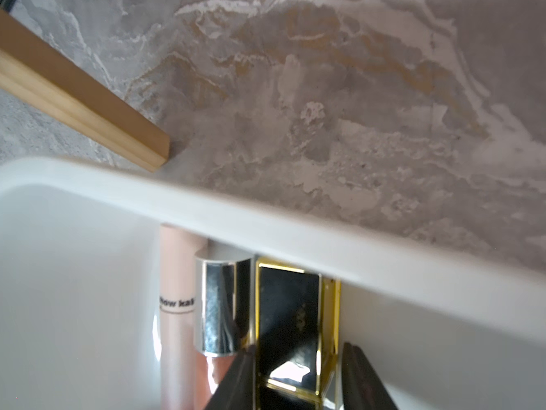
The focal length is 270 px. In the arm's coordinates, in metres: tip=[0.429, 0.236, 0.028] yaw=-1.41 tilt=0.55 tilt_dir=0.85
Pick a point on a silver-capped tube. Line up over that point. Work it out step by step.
Silver-capped tube: pixel (220, 306)
Where the gripper would land: (316, 366)
Offset right in the image: about -0.031 m
Offset up in the image: about 0.018 m
Image right, in the arm's axes = (cos(yaw), sin(yaw)) = (cos(-1.41), sin(-1.41)) = (0.160, -0.987)
Image up, in the arm's axes = (-sin(yaw), cos(yaw)) = (0.987, 0.160)
Move = offset right * image right + offset up * image up = -0.031 * (0.160, -0.987) + 0.018 * (0.987, 0.160) = (0.013, 0.033) m
Goal = tip + move = (0.429, 0.236) + (0.013, 0.033) = (0.442, 0.269) m
Distance to move = sqrt(0.013^2 + 0.033^2) = 0.035 m
Lined up before moving (within 0.02 m)? 0.035 >= 0.02, so no
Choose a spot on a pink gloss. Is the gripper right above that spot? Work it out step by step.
Pink gloss: pixel (176, 288)
Where the gripper would land: (316, 366)
Offset right in the image: about -0.054 m
Offset up in the image: about 0.021 m
Image right, in the arm's axes = (cos(yaw), sin(yaw)) = (cos(-1.41), sin(-1.41)) = (0.160, -0.987)
Image up, in the arm's axes = (-sin(yaw), cos(yaw)) = (0.987, 0.160)
Move = offset right * image right + offset up * image up = -0.054 * (0.160, -0.987) + 0.021 * (0.987, 0.160) = (0.012, 0.057) m
Goal = tip + move = (0.429, 0.236) + (0.012, 0.057) = (0.441, 0.293) m
Distance to move = sqrt(0.012^2 + 0.057^2) = 0.058 m
Lined up (within 0.02 m)? 0.058 >= 0.02, so no
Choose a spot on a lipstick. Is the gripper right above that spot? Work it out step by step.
Lipstick: pixel (290, 306)
Where the gripper would land: (316, 366)
Offset right in the image: about -0.004 m
Offset up in the image: about 0.023 m
Image right, in the arm's axes = (cos(yaw), sin(yaw)) = (cos(-1.41), sin(-1.41)) = (0.160, -0.987)
Image up, in the arm's axes = (-sin(yaw), cos(yaw)) = (0.987, 0.160)
Move = offset right * image right + offset up * image up = -0.004 * (0.160, -0.987) + 0.023 * (0.987, 0.160) = (0.022, 0.008) m
Goal = tip + move = (0.429, 0.236) + (0.022, 0.008) = (0.451, 0.244) m
Distance to move = sqrt(0.022^2 + 0.008^2) = 0.023 m
Lined up (within 0.02 m)? 0.023 >= 0.02, so no
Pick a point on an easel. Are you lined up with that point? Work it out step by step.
Easel: pixel (51, 87)
Where the gripper would land: (316, 366)
Offset right in the image: about -0.071 m
Offset up in the image: about 0.085 m
Image right, in the arm's axes = (cos(yaw), sin(yaw)) = (cos(-1.41), sin(-1.41)) = (0.160, -0.987)
Image up, in the arm's axes = (-sin(yaw), cos(yaw)) = (0.987, 0.160)
Move = offset right * image right + offset up * image up = -0.071 * (0.160, -0.987) + 0.085 * (0.987, 0.160) = (0.073, 0.084) m
Goal = tip + move = (0.429, 0.236) + (0.073, 0.084) = (0.502, 0.320) m
Distance to move = sqrt(0.073^2 + 0.084^2) = 0.111 m
Lined up (within 0.02 m)? 0.111 >= 0.02, so no
